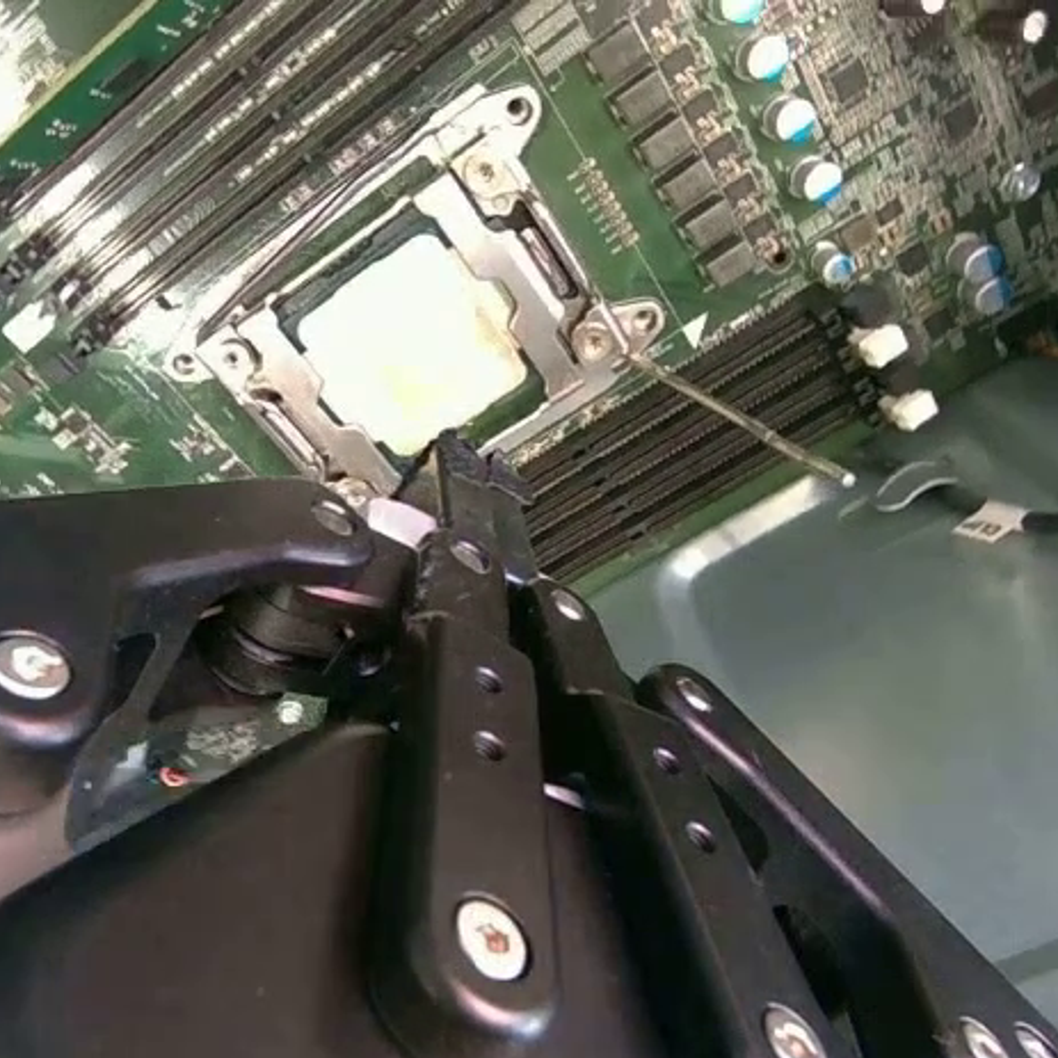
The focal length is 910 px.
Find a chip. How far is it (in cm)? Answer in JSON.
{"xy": [643, 101], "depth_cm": 18.1}
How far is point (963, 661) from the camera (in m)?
0.179
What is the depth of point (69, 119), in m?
0.168
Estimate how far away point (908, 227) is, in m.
0.202
